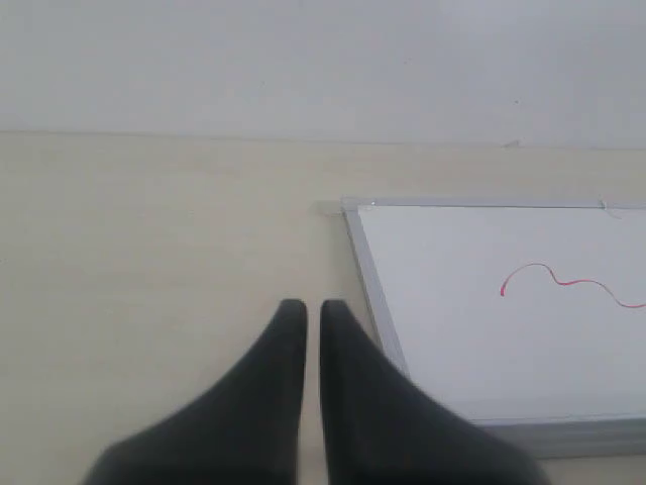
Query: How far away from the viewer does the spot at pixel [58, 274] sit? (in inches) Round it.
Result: 16
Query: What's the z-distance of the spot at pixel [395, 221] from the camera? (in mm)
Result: 502
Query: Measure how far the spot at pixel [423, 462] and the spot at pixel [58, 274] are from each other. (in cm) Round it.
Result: 43
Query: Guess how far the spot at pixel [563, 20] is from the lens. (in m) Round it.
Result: 0.61
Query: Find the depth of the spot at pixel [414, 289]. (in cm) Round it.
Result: 42
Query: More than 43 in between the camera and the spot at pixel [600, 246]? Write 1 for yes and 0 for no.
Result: 0
